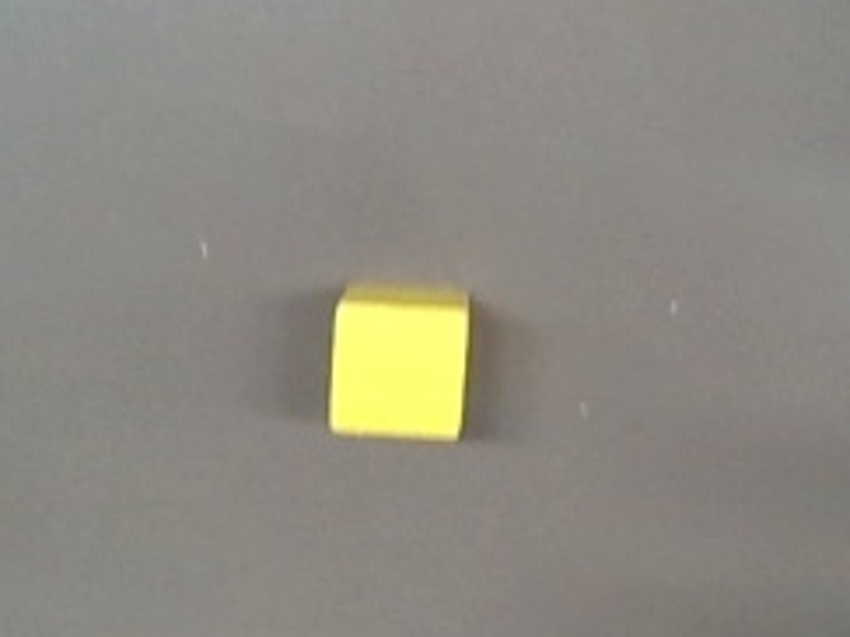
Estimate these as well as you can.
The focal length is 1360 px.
the yellow block near 400,334 width across: 5 cm
